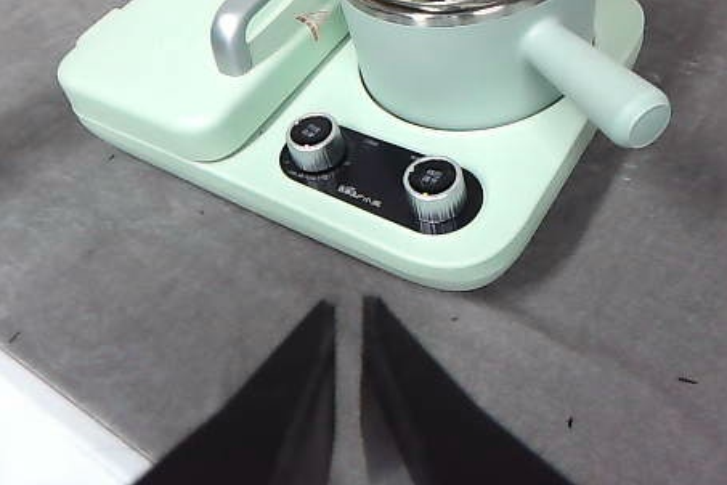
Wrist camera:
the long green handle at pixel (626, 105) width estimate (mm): 28
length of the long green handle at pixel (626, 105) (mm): 85
